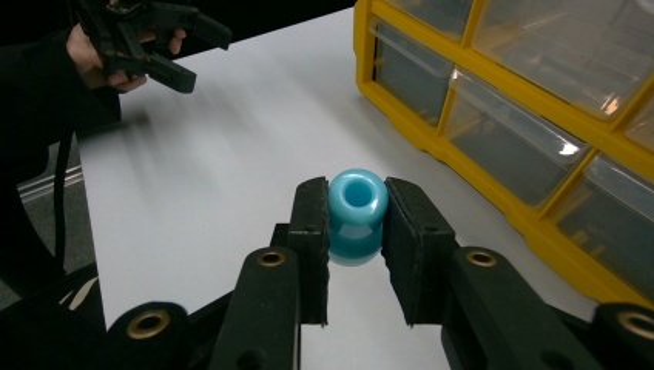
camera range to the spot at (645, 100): 0.183 meters
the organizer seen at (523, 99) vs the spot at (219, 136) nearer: the organizer seen at (523, 99)
